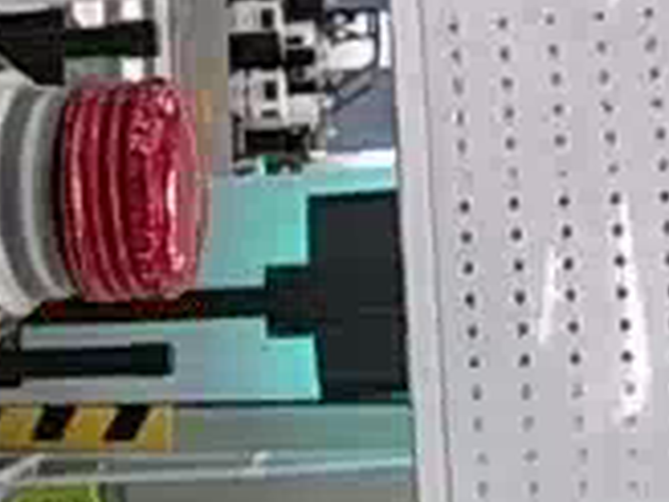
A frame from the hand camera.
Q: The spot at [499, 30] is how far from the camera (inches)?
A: 18.6 inches
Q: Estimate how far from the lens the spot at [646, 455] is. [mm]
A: 472 millimeters
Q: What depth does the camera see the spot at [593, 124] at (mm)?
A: 472 millimeters
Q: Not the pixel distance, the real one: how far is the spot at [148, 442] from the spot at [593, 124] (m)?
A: 1.709 meters
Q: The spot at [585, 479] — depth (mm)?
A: 471 millimeters
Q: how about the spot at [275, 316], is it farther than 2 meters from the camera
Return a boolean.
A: False
